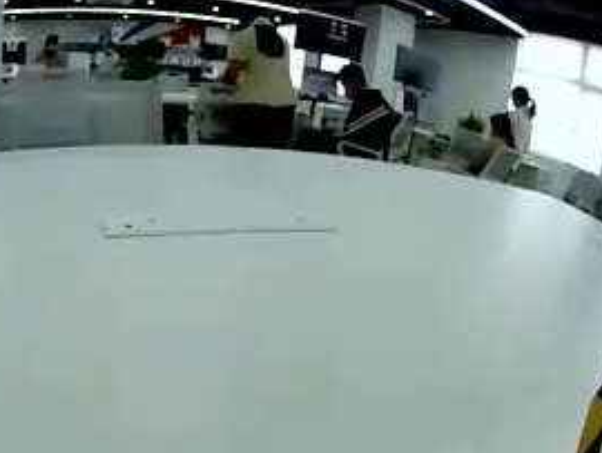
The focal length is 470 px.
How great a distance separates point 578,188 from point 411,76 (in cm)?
284.6

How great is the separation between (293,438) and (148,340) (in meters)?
0.13

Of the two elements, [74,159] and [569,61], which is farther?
[569,61]

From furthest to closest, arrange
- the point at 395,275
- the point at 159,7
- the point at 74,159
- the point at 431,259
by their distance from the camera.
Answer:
the point at 159,7 > the point at 74,159 > the point at 431,259 > the point at 395,275

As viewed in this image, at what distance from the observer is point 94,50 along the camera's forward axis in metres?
5.58

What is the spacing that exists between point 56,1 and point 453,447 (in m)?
6.97

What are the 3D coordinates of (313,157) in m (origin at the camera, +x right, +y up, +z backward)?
(0.031, 0.166, -1.129)

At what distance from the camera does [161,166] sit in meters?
0.82

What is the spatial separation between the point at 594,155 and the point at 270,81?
409.1 cm

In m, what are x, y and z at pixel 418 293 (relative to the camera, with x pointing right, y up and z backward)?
(0.119, -0.064, -0.467)

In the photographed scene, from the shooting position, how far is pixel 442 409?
289 millimetres

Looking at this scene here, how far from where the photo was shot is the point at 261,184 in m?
0.79

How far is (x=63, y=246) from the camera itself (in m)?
0.43

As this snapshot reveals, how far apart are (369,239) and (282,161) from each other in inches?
17.72

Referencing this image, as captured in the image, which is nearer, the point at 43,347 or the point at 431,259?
the point at 43,347

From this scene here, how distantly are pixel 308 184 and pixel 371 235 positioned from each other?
0.813 feet

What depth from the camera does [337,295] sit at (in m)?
0.42

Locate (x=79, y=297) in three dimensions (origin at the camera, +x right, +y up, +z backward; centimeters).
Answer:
(-17.4, -5.2, -33.9)

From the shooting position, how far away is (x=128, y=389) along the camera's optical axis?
0.824 ft

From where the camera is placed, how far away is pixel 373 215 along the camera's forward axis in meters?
0.72

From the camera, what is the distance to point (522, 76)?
5.75m

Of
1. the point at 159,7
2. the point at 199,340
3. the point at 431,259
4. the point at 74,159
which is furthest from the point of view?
the point at 159,7

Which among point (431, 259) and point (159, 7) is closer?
point (431, 259)
